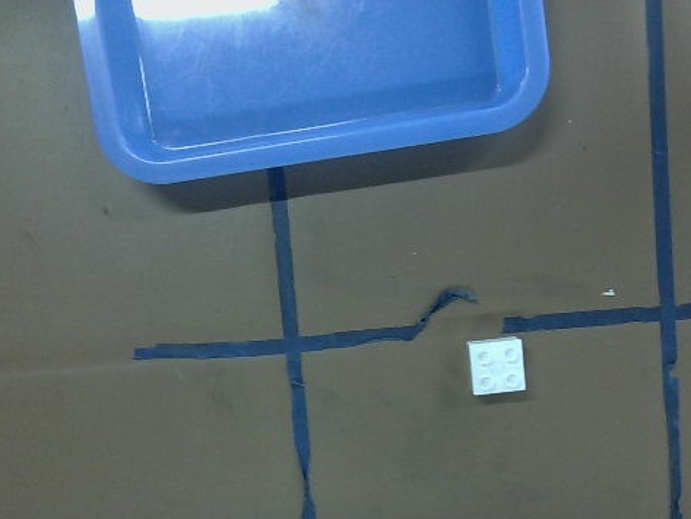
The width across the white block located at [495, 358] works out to 3.2 cm.
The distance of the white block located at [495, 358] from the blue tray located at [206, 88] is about 24.5 cm.
